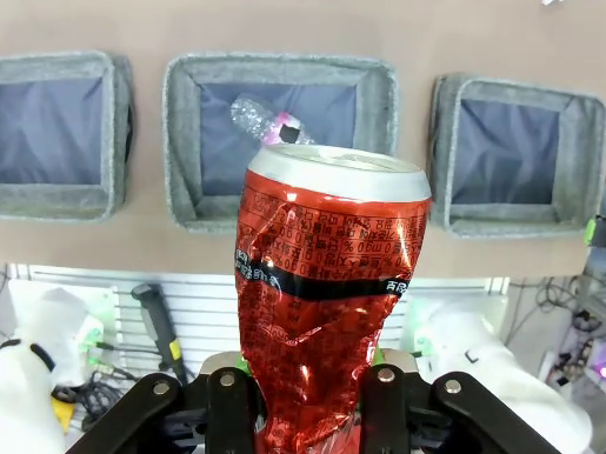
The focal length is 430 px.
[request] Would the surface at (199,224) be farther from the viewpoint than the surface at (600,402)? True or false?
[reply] False.
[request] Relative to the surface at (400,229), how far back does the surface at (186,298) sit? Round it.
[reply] 70 centimetres.
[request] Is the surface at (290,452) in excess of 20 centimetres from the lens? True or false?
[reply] False.
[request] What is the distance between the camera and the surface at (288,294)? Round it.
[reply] 10 centimetres.
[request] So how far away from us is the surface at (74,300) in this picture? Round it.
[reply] 75 centimetres.
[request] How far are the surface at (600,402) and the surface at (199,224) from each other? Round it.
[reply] 284 centimetres.
